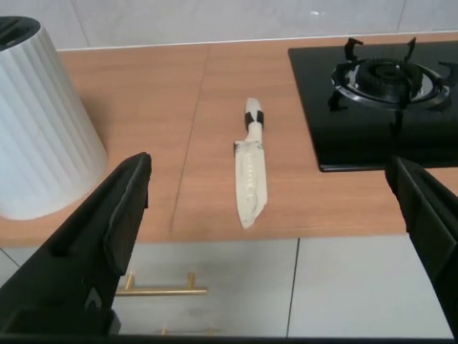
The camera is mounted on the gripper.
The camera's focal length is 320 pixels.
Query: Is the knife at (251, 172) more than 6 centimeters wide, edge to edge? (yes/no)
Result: no
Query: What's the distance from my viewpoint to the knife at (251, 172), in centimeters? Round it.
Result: around 41 centimeters
